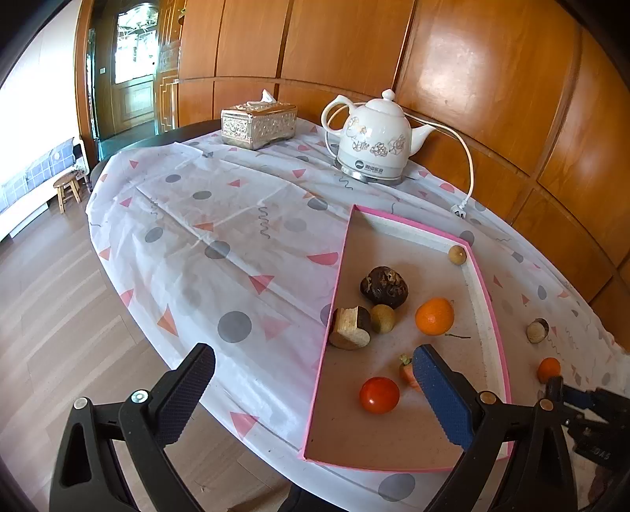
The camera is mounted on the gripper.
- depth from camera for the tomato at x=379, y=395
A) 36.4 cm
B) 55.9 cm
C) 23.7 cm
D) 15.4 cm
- D) 15.4 cm
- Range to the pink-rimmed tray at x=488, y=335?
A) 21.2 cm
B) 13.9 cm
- A) 21.2 cm
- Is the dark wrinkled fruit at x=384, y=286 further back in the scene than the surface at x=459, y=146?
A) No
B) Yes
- A) No
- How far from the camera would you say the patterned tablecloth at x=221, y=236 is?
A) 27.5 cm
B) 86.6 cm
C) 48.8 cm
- A) 27.5 cm
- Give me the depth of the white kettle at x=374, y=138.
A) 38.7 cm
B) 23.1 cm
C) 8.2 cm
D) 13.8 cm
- A) 38.7 cm
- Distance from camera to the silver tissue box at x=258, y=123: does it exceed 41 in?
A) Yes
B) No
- B) No
